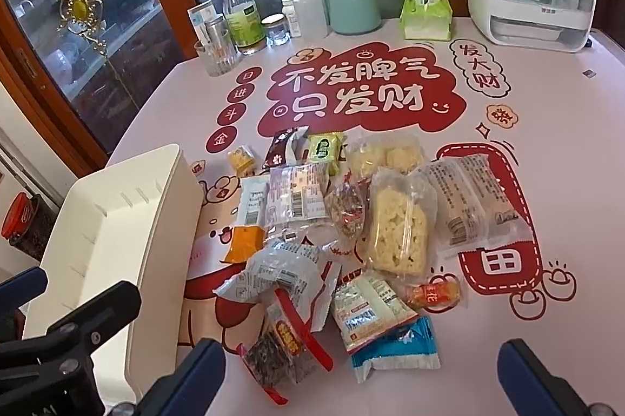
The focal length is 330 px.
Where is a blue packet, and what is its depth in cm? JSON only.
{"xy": [406, 347], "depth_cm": 26.9}
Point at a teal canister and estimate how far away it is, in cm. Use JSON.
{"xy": [355, 13], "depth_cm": 56.7}
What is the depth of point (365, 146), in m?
0.384
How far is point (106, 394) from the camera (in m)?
0.276
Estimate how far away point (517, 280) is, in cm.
30.7
